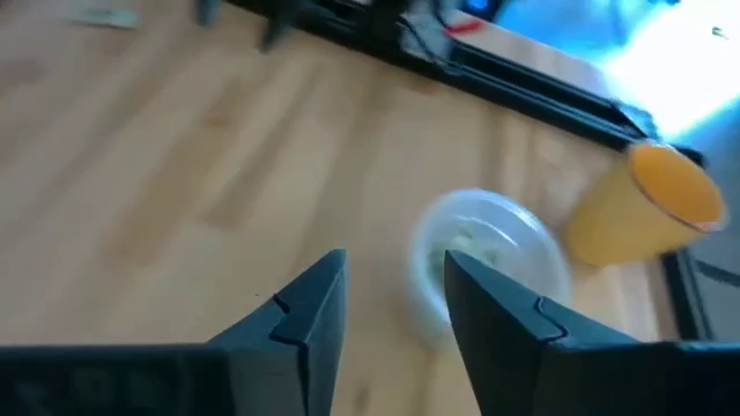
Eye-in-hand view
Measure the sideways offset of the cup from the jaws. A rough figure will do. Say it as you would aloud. twenty centimetres right
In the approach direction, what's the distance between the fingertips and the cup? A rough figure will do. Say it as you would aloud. seventeen centimetres
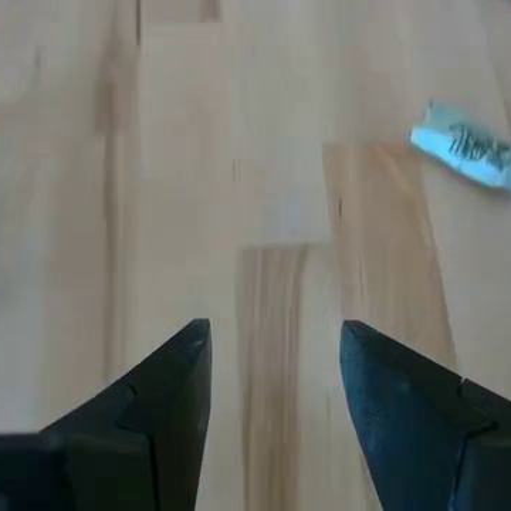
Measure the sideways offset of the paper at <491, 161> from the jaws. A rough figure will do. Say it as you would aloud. ten centimetres right
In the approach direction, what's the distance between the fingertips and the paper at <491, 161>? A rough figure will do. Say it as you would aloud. ten centimetres
